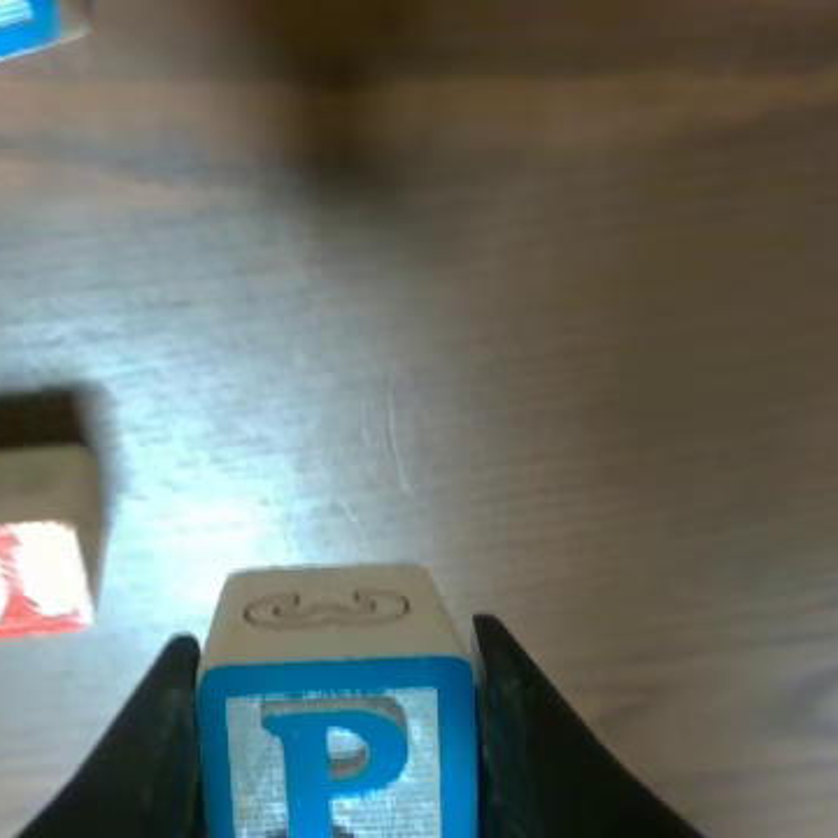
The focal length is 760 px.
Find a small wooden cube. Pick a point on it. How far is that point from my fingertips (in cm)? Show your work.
Where the fingertips would meet: at (312, 692), depth ≈ 9.5 cm
Small wooden cube: at (334, 683), depth ≈ 7.8 cm
Forward = object depth - fingertip depth = 7.8 - 9.5 = -1.7 cm
Right of the fingertips ≈ 0.2 cm
Down from the fingertips ≈ -0.7 cm
Straight-line distance = sqrt(forward^2 + right^2 + down^2) = sqrt((-1.7)^2 + 0.2^2 + (-0.7)^2) = 1.8 cm
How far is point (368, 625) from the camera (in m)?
0.086
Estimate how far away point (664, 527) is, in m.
0.218
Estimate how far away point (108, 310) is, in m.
0.167
